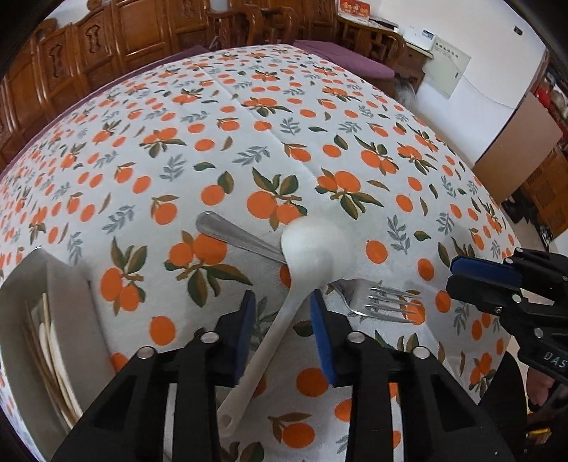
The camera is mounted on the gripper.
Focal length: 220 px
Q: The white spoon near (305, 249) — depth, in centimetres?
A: about 14.5 centimetres
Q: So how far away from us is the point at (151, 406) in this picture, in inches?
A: about 1.7 inches
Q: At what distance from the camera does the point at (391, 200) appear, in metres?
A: about 0.196 metres
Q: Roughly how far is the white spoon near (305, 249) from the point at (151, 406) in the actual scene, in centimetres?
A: about 12.4 centimetres
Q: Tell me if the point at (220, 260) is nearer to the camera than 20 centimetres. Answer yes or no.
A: yes
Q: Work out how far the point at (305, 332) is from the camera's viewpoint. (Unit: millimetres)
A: about 135 millimetres
